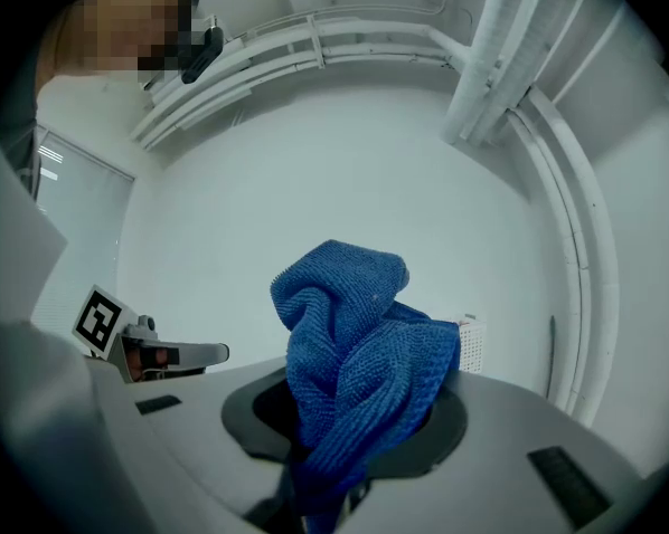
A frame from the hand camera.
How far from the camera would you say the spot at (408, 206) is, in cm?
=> approximately 80.5cm
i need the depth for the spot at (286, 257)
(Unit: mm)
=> approximately 885mm
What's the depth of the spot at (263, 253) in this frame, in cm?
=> approximately 91.2cm
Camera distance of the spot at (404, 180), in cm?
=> approximately 82.6cm
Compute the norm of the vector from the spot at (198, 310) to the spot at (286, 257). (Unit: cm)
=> approximately 73.7cm
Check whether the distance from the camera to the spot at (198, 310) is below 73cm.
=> no
